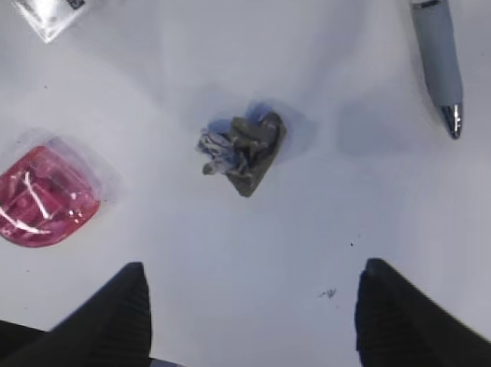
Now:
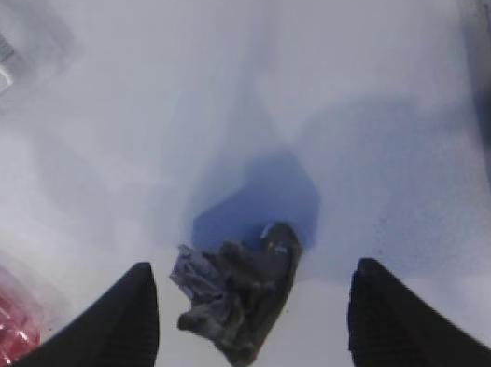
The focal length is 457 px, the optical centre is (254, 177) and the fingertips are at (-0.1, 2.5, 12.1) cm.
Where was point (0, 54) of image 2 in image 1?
out of view
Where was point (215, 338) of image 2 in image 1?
[227, 173]
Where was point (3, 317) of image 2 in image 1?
[77, 184]
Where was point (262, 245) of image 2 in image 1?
[259, 123]
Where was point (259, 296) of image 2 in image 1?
[257, 151]
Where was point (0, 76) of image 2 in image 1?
[88, 0]
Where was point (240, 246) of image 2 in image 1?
[244, 120]
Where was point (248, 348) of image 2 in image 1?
[249, 178]
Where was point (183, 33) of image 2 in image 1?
out of view
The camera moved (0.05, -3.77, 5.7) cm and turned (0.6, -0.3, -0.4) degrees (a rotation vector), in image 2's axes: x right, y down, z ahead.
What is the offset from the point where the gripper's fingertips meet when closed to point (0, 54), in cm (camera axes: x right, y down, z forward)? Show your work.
Match in image 1: out of view, so can't triangulate
Depth by eye ≈ 10.6 cm
Right of the camera = (x - centre x) * depth / focal length = (0 - 254) * 10.6 / 457 = -5.9 cm
Down from the camera = (y - centre y) * depth / focal length = (54 - 177) * 10.6 / 457 = -2.9 cm
From the fingertips = (right, down, depth) - fingertips = (-5.9, -2.9, 10.6) - (-0.1, 2.5, 12.1) = (-5.8, -5.4, -1.5) cm
Would the fingertips close on that exact spot? no
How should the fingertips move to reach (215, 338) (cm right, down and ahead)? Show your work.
Match in image 1: (227, 173)
Lens distortion: small
With the camera's turn undone = (227, 173) rotated by (-0.6, 0.3, 0.4) degrees = (229, 178)
Parallax in y = 178 - 338 = -160 px
Pixels from centre = 178 - 177 = 1 px
Depth = (focal length * move down - pixels from centre * move ahead) / parallax = (457 * (-3.77) - 1 * 5.7) / (-160) = (-1722.89 - 5.7) / (-160) = -1728.59 / (-160) = 10.8 cm
Right of the camera = (x - centre x) * depth / focal length = (215 - 254) * 10.8 / 457 = -0.9 cm
Down from the camera = (y - centre y) * depth / focal length = (338 - 177) * 10.8 / 457 = 3.8 cm
From the fingertips = (right, down, depth) - fingertips = (-0.9, 3.8, 10.8) - (-0.1, 2.5, 12.1) = (-0.8, 1.3, -1.3) cm
Would the fingertips close on that exact spot? yes
